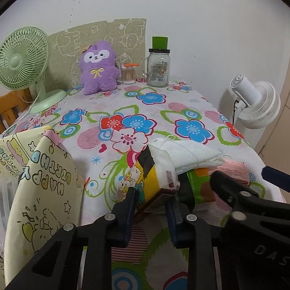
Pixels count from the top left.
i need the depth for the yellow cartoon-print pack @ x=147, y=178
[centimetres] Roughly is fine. About 10 cm.
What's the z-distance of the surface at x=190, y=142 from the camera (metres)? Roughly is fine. About 0.17 m.
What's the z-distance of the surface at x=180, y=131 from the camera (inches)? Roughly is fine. About 10 in.
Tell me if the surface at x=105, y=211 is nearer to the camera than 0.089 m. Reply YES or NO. NO.
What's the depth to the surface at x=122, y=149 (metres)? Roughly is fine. About 0.22 m.
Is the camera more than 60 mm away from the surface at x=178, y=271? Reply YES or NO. YES.
